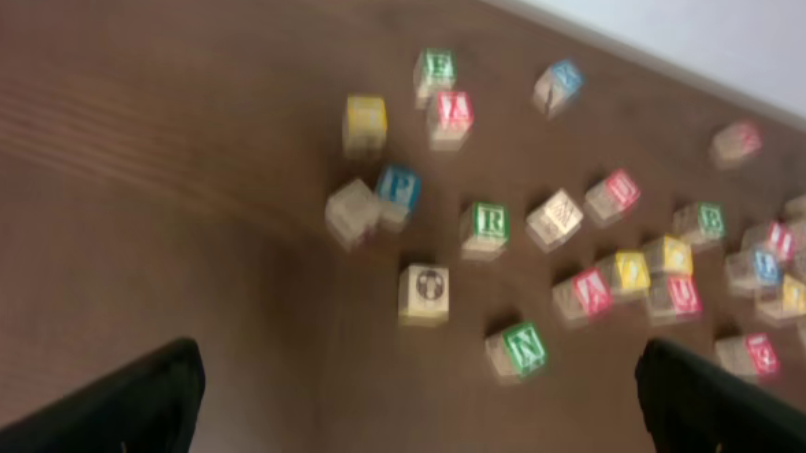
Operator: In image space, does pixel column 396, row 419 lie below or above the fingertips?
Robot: below
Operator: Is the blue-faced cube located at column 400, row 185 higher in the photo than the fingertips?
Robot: yes
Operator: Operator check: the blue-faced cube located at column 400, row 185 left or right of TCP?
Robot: left
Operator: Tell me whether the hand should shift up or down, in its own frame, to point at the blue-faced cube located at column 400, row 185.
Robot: down
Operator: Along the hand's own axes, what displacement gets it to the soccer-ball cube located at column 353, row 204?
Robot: 45 mm to the left / 67 mm down / 218 mm forward
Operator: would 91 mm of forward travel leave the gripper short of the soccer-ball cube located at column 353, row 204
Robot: yes
